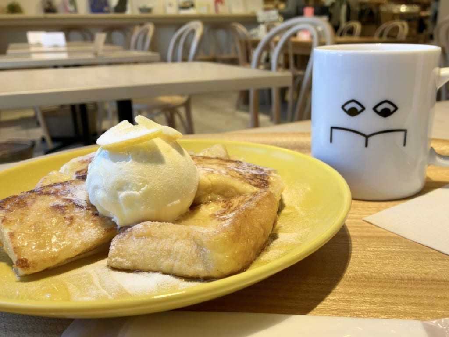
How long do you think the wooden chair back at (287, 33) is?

45.0 centimeters.

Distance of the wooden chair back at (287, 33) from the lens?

213.8 centimeters.

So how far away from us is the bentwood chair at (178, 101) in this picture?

264.8 centimeters.

